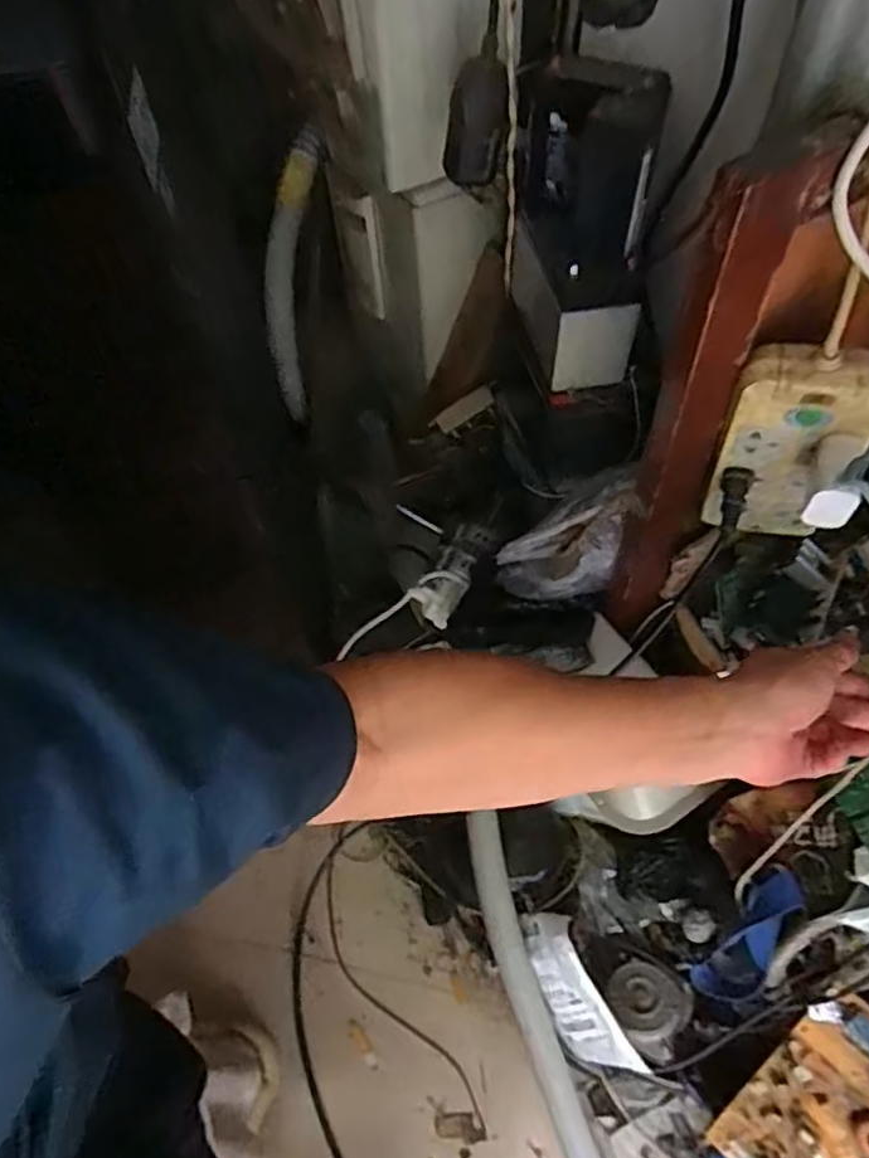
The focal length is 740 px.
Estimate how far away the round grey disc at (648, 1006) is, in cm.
76.2
